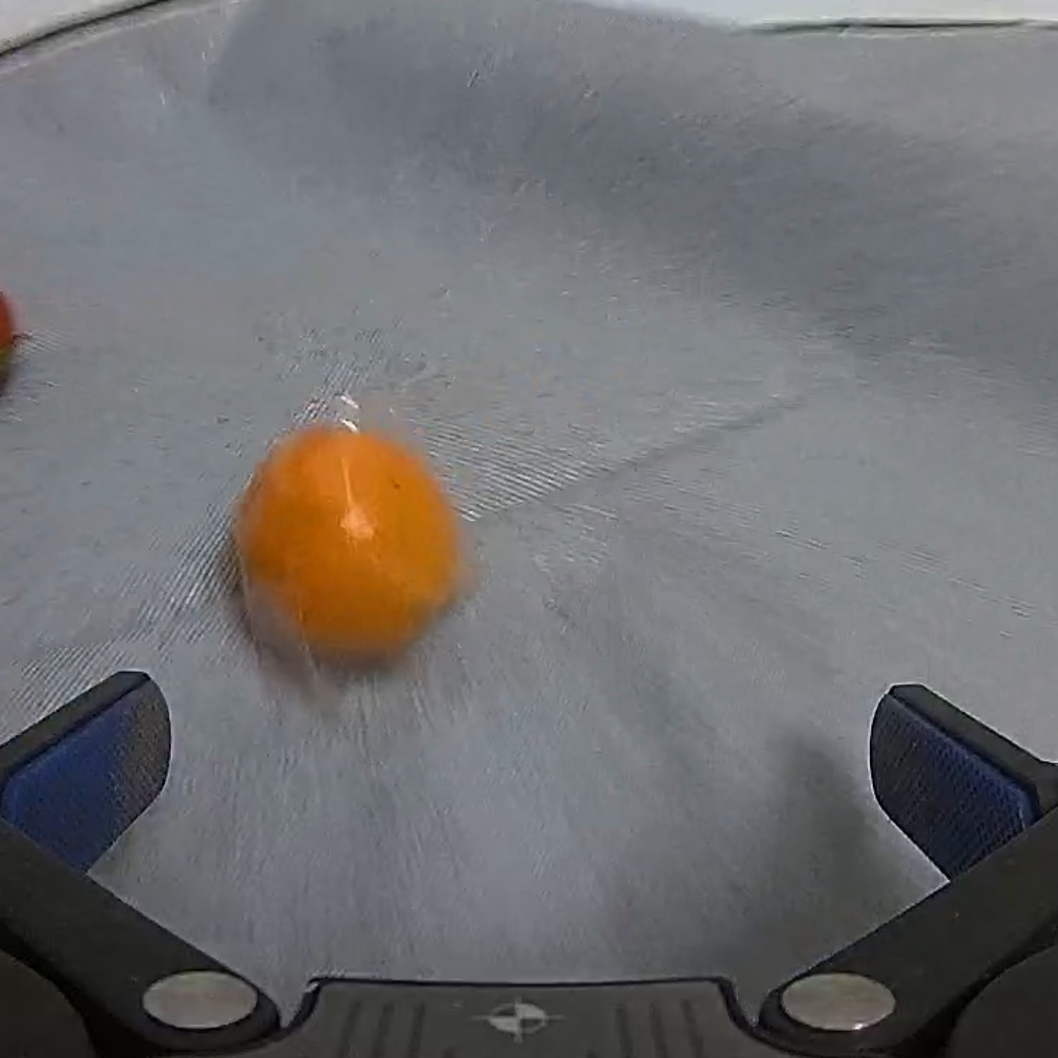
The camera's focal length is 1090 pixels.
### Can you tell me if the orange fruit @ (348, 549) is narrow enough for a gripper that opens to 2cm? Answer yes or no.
no

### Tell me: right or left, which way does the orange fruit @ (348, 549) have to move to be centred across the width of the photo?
right

